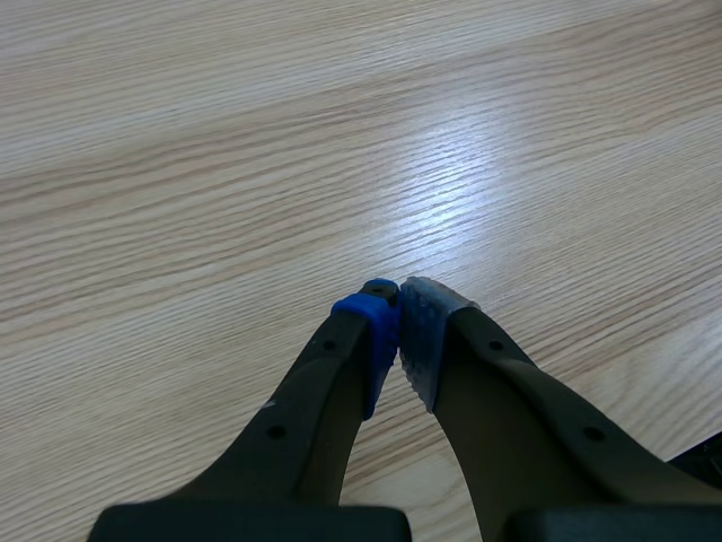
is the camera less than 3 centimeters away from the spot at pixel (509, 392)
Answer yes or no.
No
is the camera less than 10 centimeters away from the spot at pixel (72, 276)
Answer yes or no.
No
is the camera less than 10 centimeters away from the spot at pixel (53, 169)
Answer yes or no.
No
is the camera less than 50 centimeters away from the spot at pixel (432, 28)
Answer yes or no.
Yes
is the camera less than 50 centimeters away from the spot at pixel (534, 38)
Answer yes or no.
Yes
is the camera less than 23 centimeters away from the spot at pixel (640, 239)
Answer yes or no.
Yes
